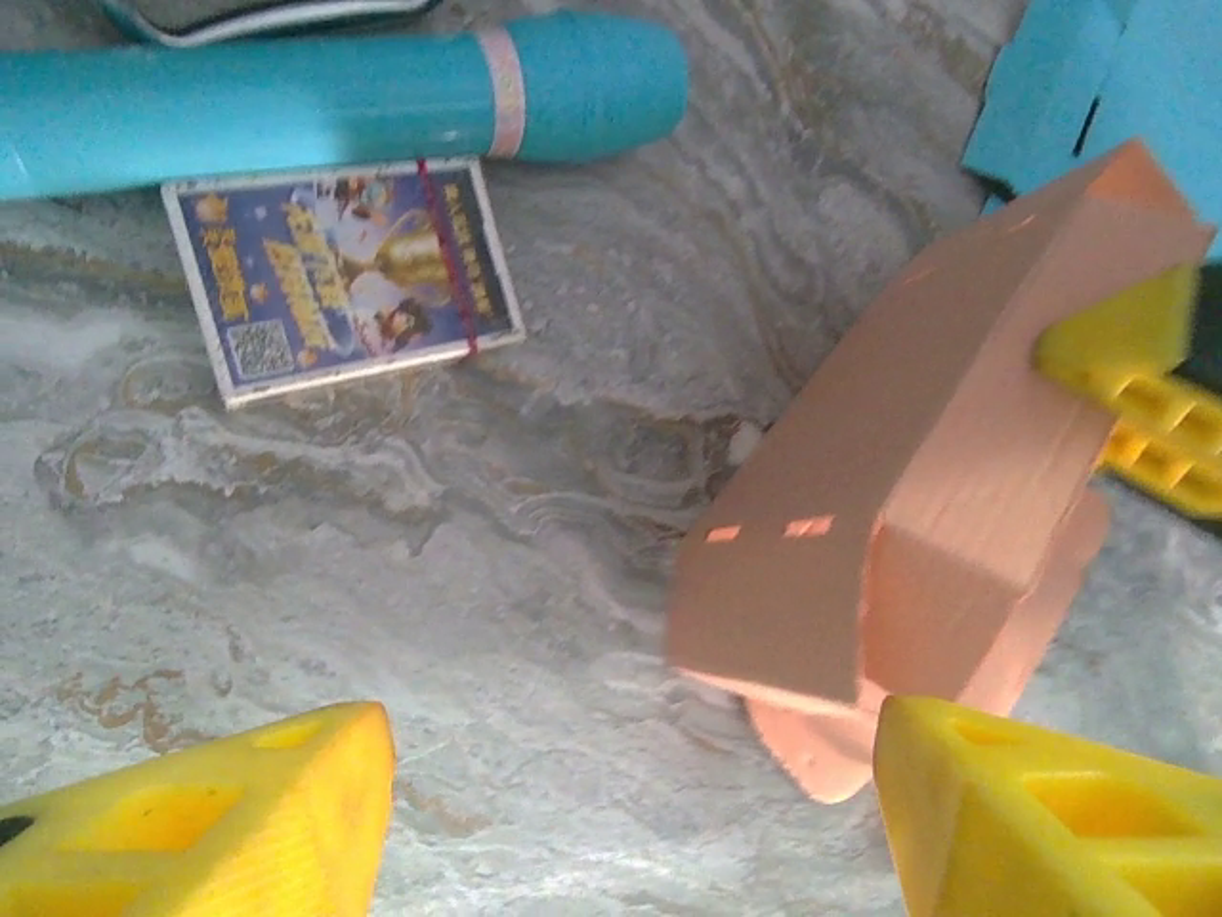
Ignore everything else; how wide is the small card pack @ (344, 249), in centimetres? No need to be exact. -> 6 centimetres
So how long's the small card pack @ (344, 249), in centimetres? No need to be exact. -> 9 centimetres
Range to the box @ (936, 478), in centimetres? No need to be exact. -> 19 centimetres
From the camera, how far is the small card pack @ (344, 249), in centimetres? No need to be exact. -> 21 centimetres
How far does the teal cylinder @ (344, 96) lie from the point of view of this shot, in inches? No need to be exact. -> 8 inches
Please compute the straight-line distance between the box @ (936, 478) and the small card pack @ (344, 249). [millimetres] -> 173 millimetres
